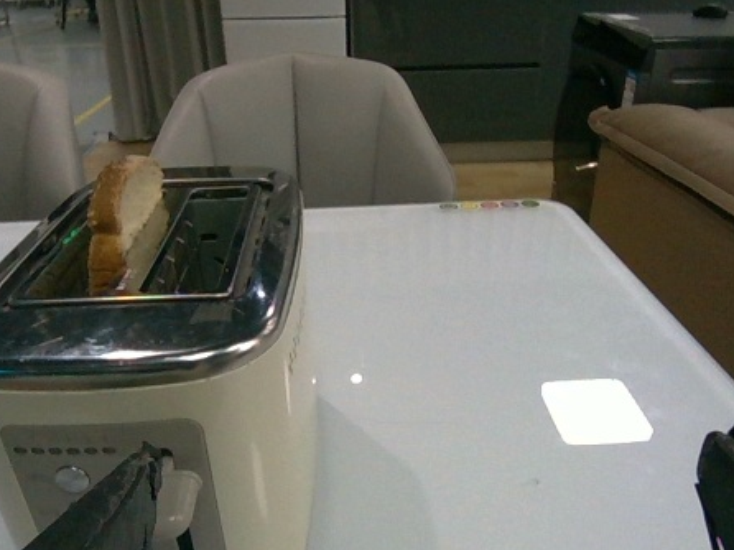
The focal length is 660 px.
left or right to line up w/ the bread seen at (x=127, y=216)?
Left, no doubt.
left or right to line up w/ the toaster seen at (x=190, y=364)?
Left, no doubt.
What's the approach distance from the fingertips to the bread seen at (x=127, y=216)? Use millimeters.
It's 241 millimeters.
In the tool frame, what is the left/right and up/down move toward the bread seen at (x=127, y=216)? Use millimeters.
Shift 123 millimeters left and 59 millimeters down.
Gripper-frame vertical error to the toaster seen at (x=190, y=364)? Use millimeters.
Shift 79 millimeters down.
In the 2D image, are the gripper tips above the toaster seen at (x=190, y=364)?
No.
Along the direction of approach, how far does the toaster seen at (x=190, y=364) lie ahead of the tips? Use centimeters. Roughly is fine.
14 centimeters forward.
